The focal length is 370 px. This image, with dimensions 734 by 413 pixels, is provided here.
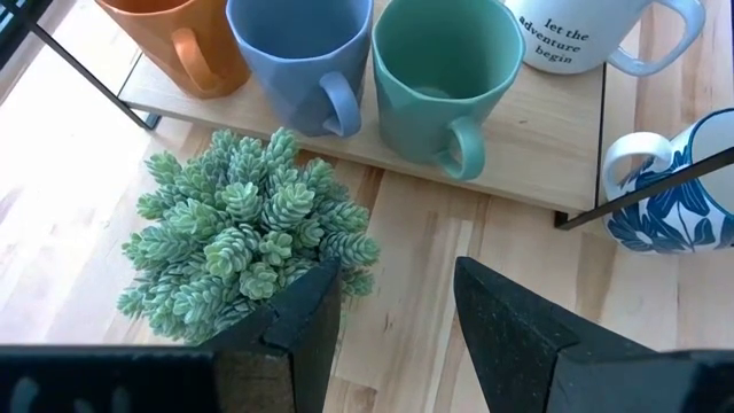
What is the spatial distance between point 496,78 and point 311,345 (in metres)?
0.228

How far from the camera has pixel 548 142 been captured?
0.990 ft

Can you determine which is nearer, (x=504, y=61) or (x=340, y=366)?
(x=504, y=61)

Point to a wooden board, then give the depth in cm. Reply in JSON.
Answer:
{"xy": [539, 145], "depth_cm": 30.1}

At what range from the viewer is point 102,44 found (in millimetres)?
385

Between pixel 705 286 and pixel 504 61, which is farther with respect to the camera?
pixel 705 286

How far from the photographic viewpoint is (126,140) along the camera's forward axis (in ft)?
1.144

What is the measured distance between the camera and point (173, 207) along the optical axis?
20.5 cm

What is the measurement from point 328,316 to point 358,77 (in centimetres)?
20.3

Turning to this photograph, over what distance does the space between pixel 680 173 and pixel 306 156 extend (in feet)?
0.866

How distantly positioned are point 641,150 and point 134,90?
0.392m

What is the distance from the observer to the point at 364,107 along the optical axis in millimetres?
311

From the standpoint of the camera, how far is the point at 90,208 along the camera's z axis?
327 mm

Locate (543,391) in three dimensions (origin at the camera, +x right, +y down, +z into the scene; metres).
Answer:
(0.030, 0.032, 0.064)

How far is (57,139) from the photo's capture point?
34.9 cm

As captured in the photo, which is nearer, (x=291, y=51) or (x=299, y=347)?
(x=299, y=347)

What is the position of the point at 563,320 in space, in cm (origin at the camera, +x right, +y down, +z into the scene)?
(3.6, 2.1, 6.8)

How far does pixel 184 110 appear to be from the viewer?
0.308m
